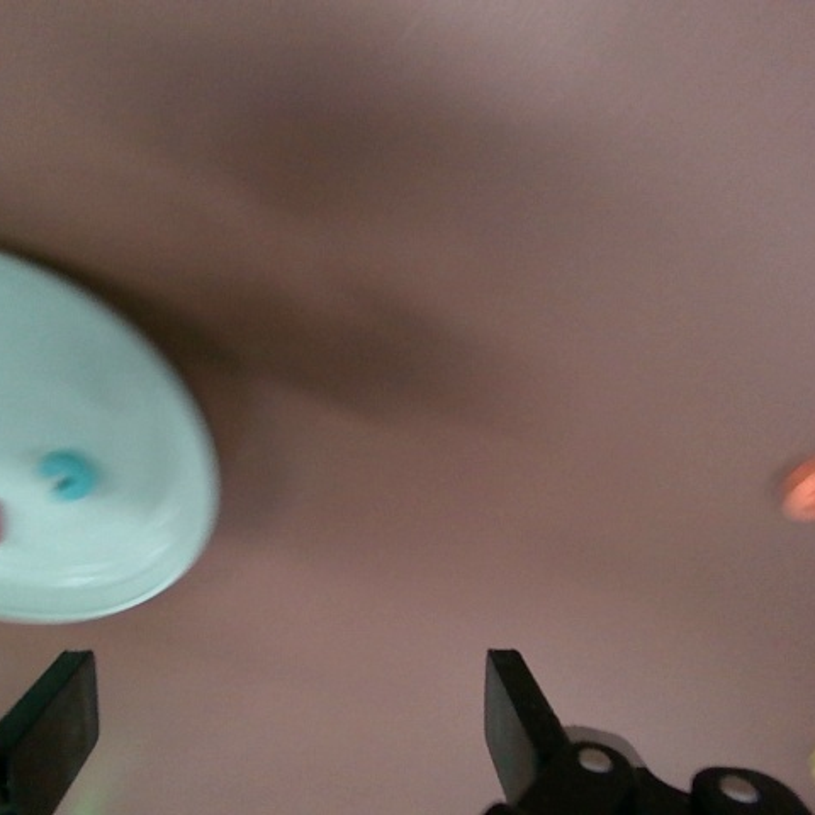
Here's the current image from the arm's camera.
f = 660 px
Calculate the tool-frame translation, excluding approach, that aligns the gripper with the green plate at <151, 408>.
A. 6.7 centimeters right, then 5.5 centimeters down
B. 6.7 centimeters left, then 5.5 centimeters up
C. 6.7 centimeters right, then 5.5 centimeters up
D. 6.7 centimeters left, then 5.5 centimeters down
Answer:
B
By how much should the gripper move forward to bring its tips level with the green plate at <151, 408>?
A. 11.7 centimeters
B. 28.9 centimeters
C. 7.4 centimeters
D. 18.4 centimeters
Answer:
A
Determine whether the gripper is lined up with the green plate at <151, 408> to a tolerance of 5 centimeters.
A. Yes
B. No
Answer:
B
